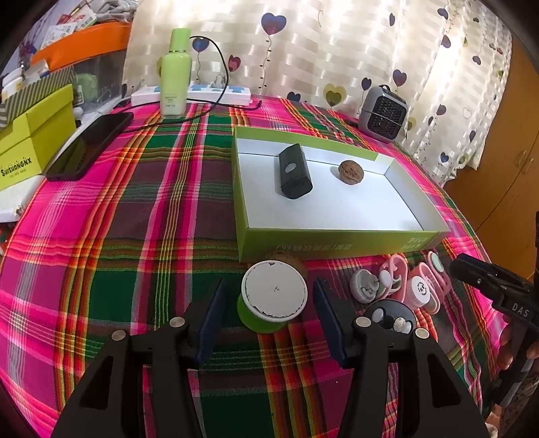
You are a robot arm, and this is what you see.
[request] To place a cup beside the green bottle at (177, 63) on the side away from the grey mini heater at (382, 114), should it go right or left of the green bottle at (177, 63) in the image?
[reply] left
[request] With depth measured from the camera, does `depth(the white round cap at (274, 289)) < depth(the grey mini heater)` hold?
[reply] yes
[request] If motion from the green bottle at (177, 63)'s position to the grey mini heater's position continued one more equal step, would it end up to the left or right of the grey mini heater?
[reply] right
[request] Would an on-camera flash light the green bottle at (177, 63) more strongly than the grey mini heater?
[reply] yes
